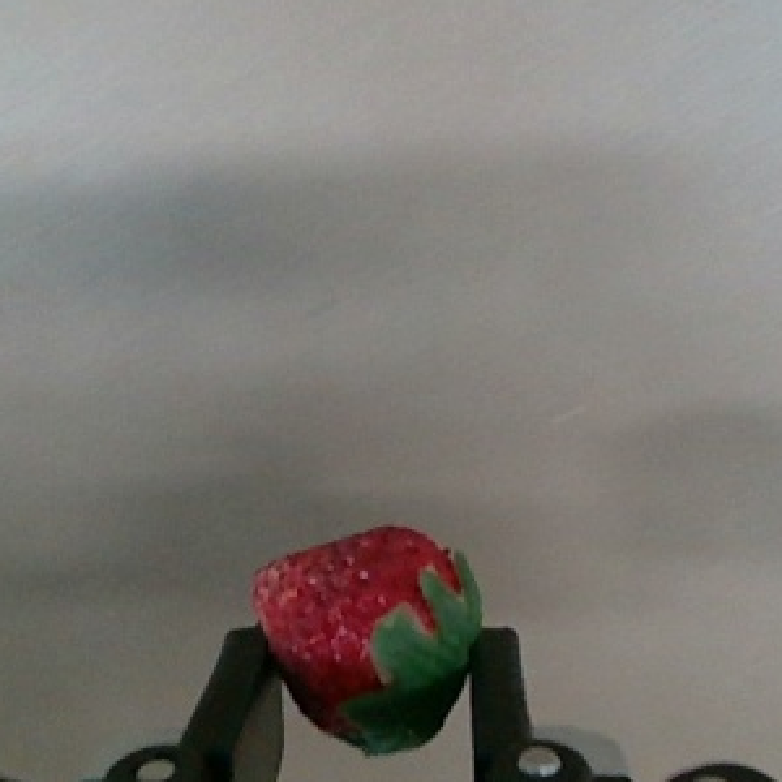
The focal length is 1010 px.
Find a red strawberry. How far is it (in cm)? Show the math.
Position in the image: (371, 611)
Edges: (343, 541), (423, 742)
Span in the image = sqrt((423 - 343)^2 + (742 - 541)^2) = 216 px
Actual span ≈ 3.1 cm
Distance from the camera = focal length * actual span / span in the image = 1010 * 3.1 / 216 = 14.5 cm
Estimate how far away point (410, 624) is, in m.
0.142
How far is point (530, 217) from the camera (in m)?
0.236
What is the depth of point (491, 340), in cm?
24.3
